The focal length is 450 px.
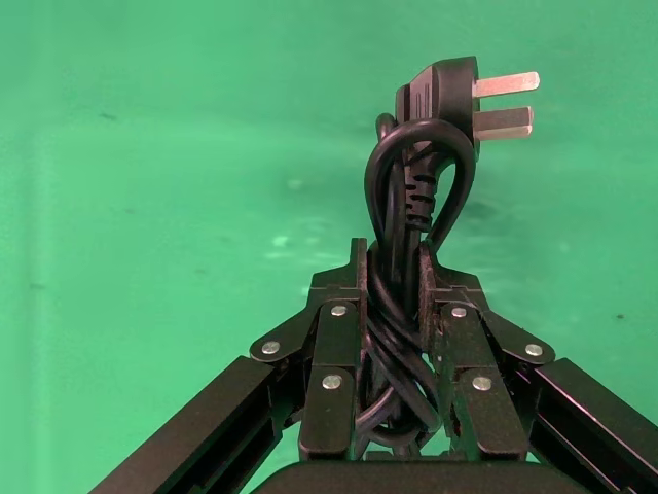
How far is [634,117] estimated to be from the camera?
0.643ft

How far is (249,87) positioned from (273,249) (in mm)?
82

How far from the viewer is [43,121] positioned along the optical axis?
251mm

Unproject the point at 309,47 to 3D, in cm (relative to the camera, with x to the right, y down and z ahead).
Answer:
(-0.9, -9.7, 22.0)

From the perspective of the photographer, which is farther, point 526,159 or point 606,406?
point 526,159

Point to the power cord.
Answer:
[412, 196]

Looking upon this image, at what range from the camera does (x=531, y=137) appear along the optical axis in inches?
8.09

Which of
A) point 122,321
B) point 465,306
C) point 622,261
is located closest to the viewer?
point 465,306

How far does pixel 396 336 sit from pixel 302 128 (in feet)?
0.400

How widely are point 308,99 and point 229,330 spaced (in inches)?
5.07

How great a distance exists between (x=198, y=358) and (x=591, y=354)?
20.9 centimetres

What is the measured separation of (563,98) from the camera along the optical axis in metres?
0.201

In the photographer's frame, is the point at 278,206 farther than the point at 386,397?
Yes

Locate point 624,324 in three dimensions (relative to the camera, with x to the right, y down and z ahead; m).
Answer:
(0.147, 0.039, 0.209)

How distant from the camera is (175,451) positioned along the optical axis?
0.085 metres

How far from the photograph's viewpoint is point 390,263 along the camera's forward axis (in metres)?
0.151

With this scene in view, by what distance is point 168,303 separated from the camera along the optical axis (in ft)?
0.828

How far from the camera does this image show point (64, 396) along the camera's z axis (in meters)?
0.274
